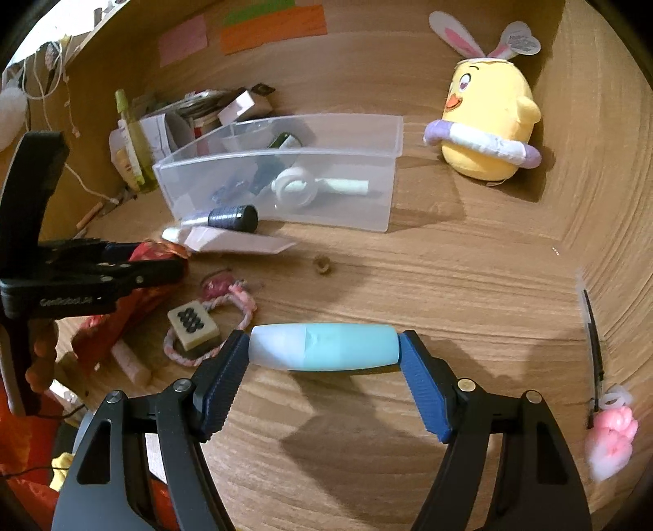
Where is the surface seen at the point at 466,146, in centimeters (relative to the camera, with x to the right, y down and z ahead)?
(15.4, -13.3, 21.3)

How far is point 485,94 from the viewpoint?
0.184 m

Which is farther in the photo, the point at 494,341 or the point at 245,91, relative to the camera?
the point at 245,91

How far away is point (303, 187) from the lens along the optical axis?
0.663 ft

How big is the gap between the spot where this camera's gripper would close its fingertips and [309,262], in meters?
0.078

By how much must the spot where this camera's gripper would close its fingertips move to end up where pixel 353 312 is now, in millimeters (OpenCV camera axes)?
(19, -10, 28)

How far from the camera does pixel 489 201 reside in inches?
9.51

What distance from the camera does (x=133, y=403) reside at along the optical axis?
60 mm

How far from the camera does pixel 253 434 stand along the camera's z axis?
106mm

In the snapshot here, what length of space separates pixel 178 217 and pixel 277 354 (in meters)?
0.252

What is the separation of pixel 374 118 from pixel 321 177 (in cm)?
15.6

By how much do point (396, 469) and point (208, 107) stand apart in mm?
502

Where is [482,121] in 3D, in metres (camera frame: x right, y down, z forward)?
(0.176, -0.164, 0.198)

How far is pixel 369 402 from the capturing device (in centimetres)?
11.5

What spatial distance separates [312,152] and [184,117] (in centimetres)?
31.7

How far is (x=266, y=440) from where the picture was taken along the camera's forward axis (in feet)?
0.338

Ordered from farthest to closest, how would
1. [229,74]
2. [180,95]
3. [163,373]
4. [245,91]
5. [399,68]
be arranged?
[180,95] > [229,74] > [245,91] > [399,68] > [163,373]

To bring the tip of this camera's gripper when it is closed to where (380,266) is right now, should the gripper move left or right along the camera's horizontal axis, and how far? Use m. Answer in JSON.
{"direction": "right", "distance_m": 0.042}

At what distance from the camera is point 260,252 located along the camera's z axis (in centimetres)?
17.6

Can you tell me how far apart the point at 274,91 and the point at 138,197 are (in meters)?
0.324

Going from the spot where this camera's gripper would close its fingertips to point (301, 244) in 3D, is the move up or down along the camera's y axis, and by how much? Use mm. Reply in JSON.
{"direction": "up", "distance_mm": 58}

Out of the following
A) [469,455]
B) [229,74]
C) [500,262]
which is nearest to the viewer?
[469,455]

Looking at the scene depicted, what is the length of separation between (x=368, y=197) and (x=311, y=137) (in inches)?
7.12

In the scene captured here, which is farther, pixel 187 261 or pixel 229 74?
pixel 229 74

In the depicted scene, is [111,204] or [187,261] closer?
[187,261]

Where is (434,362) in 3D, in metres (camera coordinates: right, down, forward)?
(0.042, 0.035, 0.084)

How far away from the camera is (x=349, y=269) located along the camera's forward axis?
0.606ft
